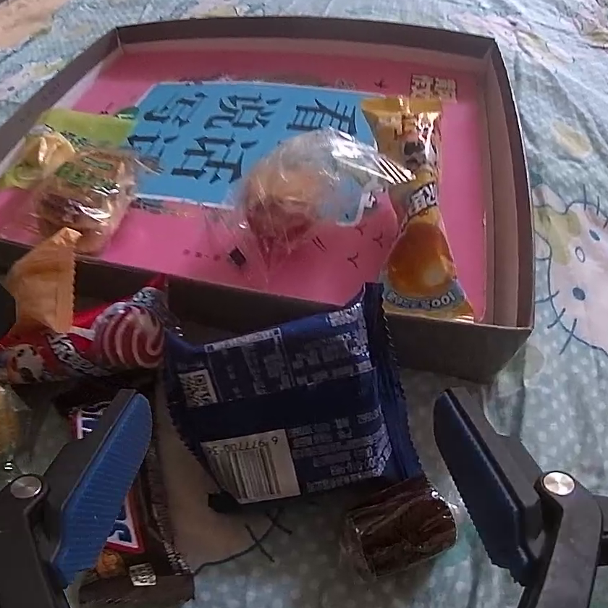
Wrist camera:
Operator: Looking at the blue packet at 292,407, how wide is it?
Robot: 6.7 centimetres
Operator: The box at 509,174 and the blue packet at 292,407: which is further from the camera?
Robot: the box
